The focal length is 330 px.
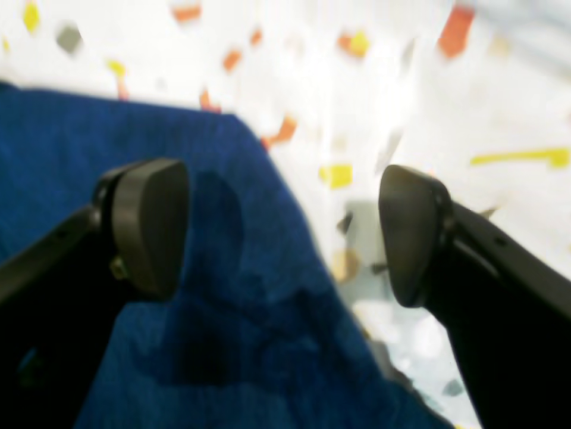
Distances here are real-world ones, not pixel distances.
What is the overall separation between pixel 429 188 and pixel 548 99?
69 millimetres

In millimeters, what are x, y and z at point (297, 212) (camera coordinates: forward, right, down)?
(132, 5, -1)

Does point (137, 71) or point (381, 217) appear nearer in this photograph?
point (381, 217)

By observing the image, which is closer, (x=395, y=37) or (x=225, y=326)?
(x=395, y=37)

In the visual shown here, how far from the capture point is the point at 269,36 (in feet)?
0.41

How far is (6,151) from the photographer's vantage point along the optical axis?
0.15 meters

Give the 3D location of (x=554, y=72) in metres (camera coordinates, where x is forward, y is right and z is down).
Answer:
(0.106, 0.087, -0.046)

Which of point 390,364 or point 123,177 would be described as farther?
point 390,364

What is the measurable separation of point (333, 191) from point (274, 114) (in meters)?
0.04

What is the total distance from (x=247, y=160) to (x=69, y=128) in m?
0.09

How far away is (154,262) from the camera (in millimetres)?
80

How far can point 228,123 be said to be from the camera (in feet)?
0.44

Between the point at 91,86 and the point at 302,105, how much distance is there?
0.10 meters

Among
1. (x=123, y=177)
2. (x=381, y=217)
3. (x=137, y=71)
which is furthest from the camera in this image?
(x=137, y=71)

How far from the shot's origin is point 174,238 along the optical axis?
93 mm

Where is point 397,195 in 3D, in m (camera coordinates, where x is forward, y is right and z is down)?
(0.090, 0.031, -0.005)

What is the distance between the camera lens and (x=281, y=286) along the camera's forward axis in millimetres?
135

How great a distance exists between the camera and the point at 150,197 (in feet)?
0.26

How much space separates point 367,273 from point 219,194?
0.07 m

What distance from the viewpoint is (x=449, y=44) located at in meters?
0.11

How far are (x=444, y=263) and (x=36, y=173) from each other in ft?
0.56

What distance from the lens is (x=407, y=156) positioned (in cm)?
12.0

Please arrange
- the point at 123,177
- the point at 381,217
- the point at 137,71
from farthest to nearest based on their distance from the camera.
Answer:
the point at 137,71
the point at 381,217
the point at 123,177
